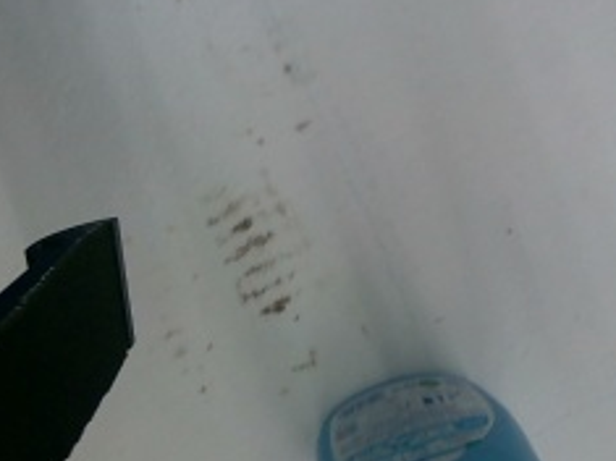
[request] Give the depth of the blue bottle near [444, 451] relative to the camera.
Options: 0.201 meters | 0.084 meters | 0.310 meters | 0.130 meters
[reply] 0.201 meters
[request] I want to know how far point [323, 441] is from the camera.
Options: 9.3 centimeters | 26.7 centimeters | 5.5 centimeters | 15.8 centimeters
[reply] 26.7 centimeters
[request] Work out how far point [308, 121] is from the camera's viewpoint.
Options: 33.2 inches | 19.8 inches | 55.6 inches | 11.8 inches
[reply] 11.8 inches
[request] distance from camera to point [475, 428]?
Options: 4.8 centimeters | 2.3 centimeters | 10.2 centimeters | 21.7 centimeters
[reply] 21.7 centimeters
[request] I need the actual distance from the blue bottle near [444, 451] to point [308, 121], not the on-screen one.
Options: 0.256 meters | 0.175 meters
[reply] 0.175 meters
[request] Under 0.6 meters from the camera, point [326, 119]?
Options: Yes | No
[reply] Yes
